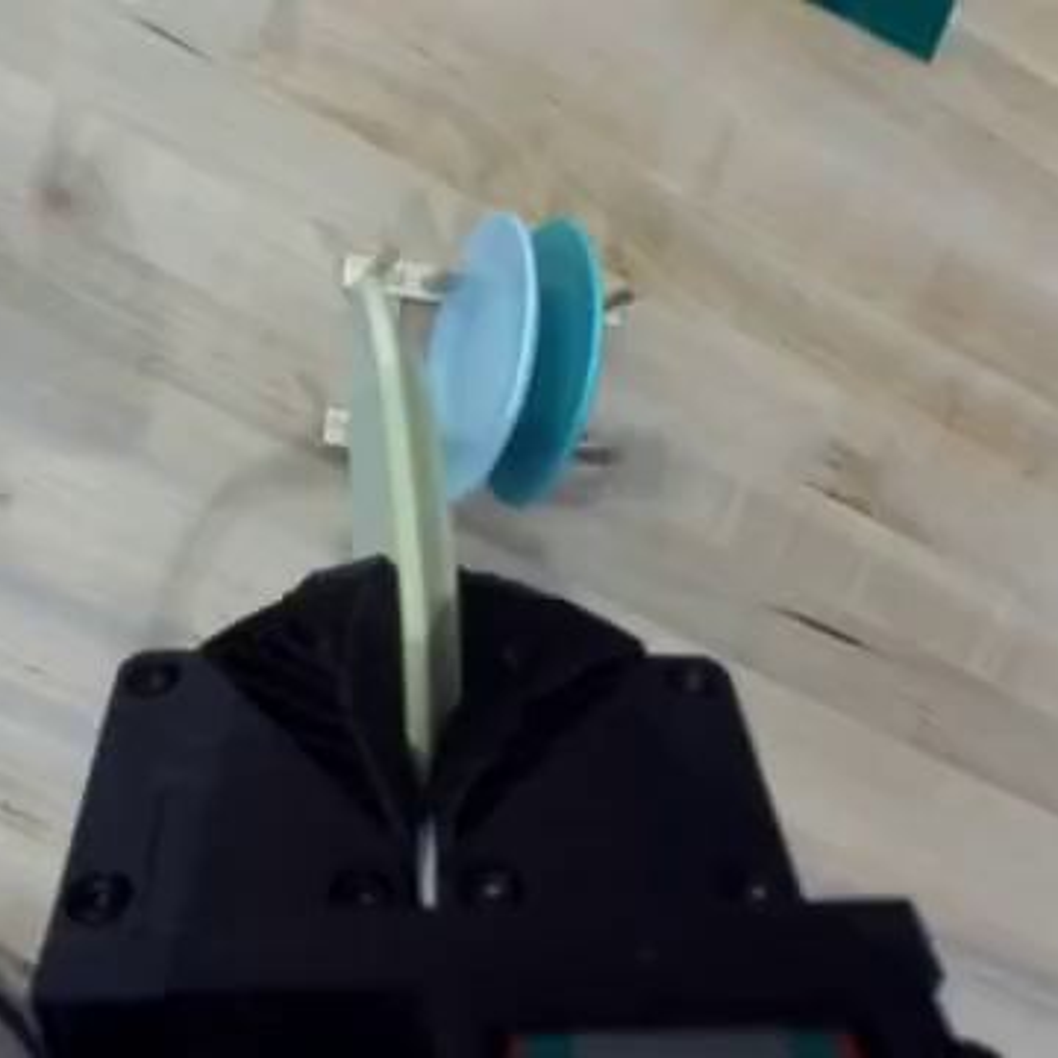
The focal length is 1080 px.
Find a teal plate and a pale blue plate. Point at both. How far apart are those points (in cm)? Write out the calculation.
Teal plate: pixel (565, 368), depth ≈ 39.0 cm
Pale blue plate: pixel (480, 351), depth ≈ 41.3 cm
Gap across the image ≈ 3.1 cm
Depth gap = 41.3 − 39.0 = 2.3 cm
Total distance = √(gap across the image² + depth gap²) = √(3.1² + 2.3²) = 3.9 cm
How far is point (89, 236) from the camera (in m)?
0.464
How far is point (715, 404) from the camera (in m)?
0.508
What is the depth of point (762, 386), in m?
0.511
